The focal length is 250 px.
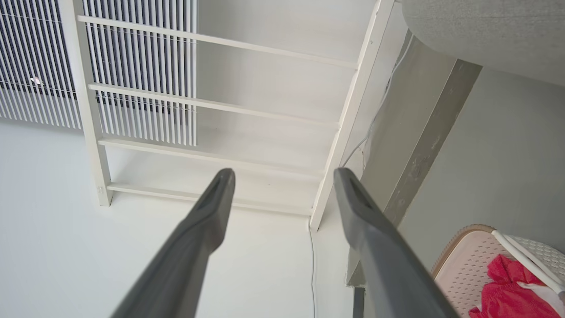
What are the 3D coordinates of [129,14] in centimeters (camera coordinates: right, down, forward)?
(-42.0, -39.8, 66.4)

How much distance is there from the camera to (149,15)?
66.8cm

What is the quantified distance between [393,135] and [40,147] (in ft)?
4.387

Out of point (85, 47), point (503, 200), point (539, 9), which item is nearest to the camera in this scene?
point (539, 9)

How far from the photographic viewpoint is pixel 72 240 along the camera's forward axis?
35.01 inches

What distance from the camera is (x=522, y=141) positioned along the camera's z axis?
1.550ft

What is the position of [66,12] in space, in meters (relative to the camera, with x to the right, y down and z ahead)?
(-0.567, -0.385, 0.619)

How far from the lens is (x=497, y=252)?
0.441 metres

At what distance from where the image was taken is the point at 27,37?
78.1 centimetres

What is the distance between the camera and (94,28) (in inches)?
26.36

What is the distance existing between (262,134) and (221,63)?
30.2 centimetres

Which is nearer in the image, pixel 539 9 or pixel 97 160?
pixel 539 9

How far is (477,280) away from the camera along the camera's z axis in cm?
47.8

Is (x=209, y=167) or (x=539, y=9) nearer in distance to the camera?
(x=539, y=9)

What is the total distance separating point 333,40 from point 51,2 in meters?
0.894

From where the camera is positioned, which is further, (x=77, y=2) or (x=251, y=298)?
(x=251, y=298)

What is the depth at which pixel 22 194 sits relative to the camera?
90.8cm

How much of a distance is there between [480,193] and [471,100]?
0.227 m

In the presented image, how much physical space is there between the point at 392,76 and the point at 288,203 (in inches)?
23.98

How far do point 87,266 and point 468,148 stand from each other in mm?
1244

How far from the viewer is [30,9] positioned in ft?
2.399

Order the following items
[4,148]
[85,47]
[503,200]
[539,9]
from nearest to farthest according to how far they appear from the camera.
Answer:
[539,9] < [503,200] < [85,47] < [4,148]

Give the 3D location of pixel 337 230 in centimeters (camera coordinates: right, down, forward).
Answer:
(22.5, 29.1, 104.2)
